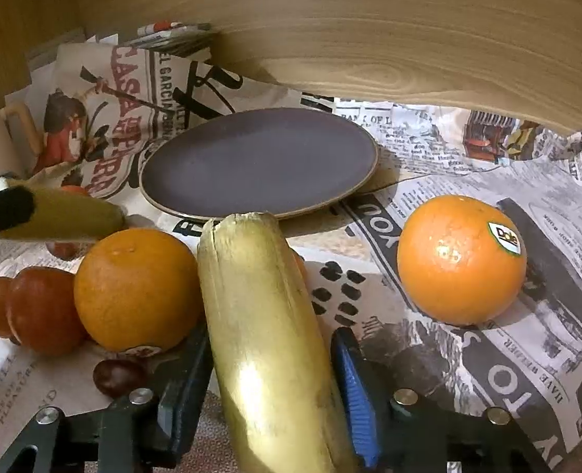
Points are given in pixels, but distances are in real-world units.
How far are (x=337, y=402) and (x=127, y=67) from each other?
381 mm

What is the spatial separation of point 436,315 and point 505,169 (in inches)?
9.15

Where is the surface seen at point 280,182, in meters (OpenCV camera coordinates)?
(-0.008, -0.041, 0.239)

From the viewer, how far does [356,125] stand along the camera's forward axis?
0.280 metres

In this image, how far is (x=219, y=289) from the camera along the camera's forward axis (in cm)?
10.4

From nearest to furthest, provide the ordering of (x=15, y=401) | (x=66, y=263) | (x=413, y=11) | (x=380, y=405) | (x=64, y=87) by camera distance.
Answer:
(x=380, y=405), (x=15, y=401), (x=66, y=263), (x=413, y=11), (x=64, y=87)

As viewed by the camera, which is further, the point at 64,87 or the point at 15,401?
the point at 64,87

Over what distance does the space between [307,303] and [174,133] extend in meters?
0.333

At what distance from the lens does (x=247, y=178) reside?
24.9 centimetres

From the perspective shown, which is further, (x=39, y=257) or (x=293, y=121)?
(x=293, y=121)

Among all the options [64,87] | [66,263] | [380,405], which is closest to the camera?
[380,405]

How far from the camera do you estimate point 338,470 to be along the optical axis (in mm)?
69

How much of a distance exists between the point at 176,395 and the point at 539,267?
216 millimetres

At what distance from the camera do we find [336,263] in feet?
0.586

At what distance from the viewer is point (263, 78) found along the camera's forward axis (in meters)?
0.395

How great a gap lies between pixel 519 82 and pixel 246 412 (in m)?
0.409

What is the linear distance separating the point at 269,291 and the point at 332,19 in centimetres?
35.3

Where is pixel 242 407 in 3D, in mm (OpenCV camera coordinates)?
(-13, 48, 81)

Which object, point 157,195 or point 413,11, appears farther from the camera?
point 413,11

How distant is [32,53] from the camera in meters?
0.322

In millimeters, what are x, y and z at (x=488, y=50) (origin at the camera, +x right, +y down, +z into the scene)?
(225, -212, 266)

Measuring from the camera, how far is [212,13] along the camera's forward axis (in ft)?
1.144

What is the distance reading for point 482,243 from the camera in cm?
11.6
